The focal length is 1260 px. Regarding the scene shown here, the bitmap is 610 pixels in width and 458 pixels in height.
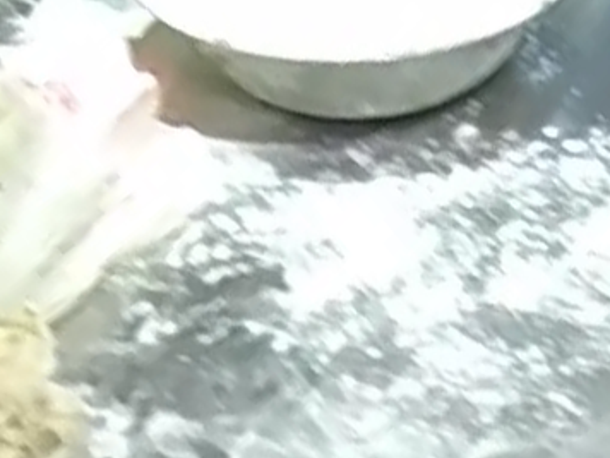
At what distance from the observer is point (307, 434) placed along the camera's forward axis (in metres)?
0.591

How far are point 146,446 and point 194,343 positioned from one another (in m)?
0.073

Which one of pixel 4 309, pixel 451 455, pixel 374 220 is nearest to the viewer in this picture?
pixel 451 455

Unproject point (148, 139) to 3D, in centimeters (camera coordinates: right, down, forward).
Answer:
(-9.2, -5.2, 76.6)

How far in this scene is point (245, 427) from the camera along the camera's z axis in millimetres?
598

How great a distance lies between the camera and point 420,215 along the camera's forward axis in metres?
0.715

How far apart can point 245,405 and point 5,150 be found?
184 millimetres

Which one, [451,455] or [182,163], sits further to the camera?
[182,163]

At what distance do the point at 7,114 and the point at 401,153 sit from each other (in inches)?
9.08

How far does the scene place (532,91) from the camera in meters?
0.834

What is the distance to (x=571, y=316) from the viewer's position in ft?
2.087

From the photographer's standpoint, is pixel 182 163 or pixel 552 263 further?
pixel 182 163

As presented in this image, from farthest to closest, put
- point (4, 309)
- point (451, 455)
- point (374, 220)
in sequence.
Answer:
point (374, 220) → point (4, 309) → point (451, 455)

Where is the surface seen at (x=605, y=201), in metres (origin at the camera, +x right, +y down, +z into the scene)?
(0.174, -0.016, 0.716)

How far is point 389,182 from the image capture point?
747 millimetres

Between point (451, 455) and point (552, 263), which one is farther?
point (552, 263)

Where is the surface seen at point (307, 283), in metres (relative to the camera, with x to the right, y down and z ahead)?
(0.002, 0.030, 0.676)

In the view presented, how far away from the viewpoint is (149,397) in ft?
2.033

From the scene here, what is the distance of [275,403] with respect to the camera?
60.9 centimetres

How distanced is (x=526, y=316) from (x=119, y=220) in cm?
23.2

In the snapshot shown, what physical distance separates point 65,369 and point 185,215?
0.137 metres

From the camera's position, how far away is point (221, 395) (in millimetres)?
614

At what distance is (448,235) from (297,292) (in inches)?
3.64
